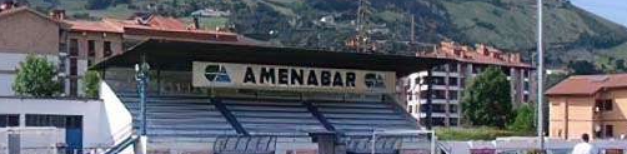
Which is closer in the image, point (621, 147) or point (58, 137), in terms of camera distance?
point (58, 137)

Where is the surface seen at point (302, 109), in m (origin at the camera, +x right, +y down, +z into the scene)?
(-0.64, 1.93, 79.95)

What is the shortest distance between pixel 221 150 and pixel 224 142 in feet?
1.71

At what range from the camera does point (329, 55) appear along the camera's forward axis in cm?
7691

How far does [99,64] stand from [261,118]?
973 centimetres

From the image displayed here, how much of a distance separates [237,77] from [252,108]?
2.25m

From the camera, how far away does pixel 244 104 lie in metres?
78.1

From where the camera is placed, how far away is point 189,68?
77.3m

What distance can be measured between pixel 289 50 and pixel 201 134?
7060 mm

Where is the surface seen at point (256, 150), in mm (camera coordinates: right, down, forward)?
(-3019, 3909, 71120)

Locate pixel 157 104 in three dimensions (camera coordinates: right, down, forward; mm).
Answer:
(-8653, 1531, 74350)

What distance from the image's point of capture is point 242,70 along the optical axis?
77.0 meters

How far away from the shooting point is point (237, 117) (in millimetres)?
75611

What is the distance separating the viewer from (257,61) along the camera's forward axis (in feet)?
253

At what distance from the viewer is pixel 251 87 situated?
7718 cm

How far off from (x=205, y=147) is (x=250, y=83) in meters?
9.61

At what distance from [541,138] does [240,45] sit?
16898 millimetres

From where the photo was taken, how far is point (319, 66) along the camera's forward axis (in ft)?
263

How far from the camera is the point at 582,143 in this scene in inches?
1034
